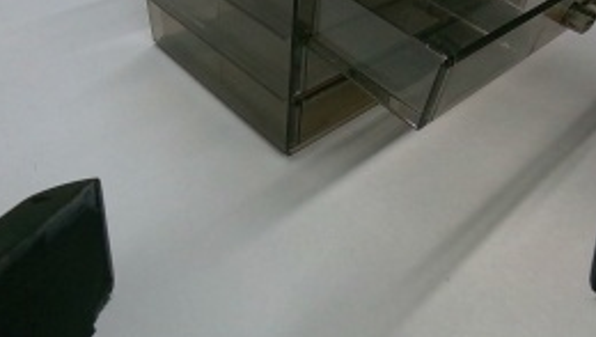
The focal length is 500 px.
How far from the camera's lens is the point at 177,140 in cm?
26.7

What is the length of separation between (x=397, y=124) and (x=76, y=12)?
9.24 inches

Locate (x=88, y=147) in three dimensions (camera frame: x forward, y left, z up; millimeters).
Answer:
(260, 108, 11)

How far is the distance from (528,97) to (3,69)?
1.063ft

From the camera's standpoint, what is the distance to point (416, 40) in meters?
0.167

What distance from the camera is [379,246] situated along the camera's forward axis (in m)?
0.228

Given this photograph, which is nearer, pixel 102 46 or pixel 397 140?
pixel 397 140

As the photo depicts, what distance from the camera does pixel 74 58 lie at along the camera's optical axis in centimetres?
31.0

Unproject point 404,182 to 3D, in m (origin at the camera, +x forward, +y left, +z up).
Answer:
(0.257, -0.055, -0.007)

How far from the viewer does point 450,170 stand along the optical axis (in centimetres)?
26.5

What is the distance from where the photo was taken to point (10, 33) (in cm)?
32.5

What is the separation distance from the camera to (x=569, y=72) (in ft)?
1.100

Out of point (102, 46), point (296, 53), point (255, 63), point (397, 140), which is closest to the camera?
point (296, 53)

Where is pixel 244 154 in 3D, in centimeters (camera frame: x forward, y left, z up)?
(26.3, 2.8, 0.7)

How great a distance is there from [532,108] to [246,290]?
21.2 cm

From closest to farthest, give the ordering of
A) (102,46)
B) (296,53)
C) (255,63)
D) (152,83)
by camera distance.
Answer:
1. (296,53)
2. (255,63)
3. (152,83)
4. (102,46)

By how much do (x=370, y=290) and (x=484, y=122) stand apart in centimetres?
13.9

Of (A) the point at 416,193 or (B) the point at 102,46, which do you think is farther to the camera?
(B) the point at 102,46

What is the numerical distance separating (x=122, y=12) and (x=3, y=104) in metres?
0.111

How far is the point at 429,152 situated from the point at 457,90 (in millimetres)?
94

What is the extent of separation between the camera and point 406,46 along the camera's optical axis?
171 mm

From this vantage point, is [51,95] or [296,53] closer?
[296,53]

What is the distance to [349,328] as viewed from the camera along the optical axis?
200 millimetres
